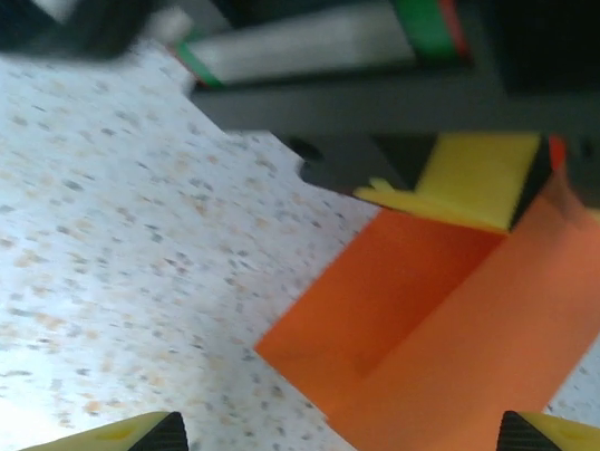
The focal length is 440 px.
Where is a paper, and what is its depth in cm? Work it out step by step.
Pixel: (457, 346)
Edge pixels: (363, 229), (556, 391)
Apparent size = sqrt((556 - 363)^2 + (391 - 229)^2) = 252 px
Actual size ≈ 9.5 cm
Distance = focal length * actual size / apparent size = 440 * 9.5 / 252 = 16.6 cm
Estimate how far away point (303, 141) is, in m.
0.072
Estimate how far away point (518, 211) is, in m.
0.100
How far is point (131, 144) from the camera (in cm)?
13.9
